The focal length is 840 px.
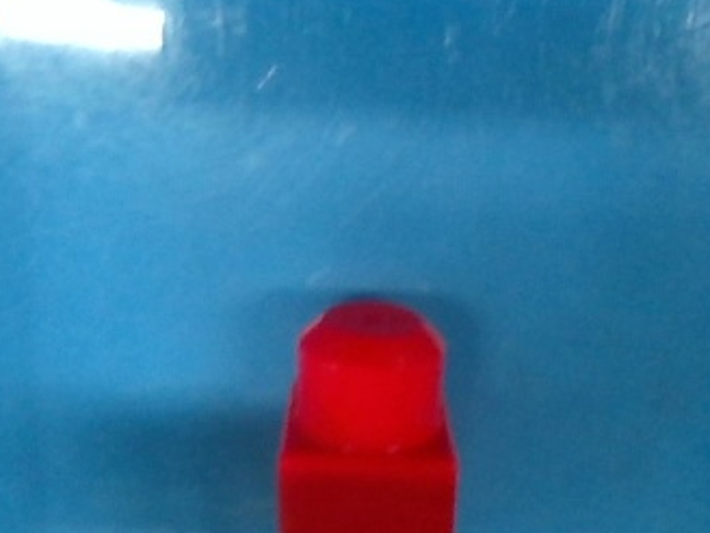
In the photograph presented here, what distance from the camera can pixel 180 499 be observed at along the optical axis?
0.178 meters

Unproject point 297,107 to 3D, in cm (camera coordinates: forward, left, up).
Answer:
(15.4, 1.0, 2.9)

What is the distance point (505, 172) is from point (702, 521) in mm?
90

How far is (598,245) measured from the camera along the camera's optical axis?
0.162 m

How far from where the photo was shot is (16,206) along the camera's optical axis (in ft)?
0.521

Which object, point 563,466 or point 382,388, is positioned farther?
point 563,466

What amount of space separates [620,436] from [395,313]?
5.7 cm

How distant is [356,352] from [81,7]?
77 millimetres

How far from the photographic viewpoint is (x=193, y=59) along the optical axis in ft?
0.497

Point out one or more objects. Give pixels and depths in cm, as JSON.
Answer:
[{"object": "red block", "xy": [366, 497], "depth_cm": 14.1}]

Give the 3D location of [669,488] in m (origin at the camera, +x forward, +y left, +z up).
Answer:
(0.177, -0.068, -0.048)

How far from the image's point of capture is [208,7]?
14.9 centimetres

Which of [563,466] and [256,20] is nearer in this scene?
[256,20]

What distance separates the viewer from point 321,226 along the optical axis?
0.160 metres

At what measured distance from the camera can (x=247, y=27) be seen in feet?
0.491

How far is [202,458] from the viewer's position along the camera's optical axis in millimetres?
175

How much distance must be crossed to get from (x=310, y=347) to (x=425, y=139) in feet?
0.145
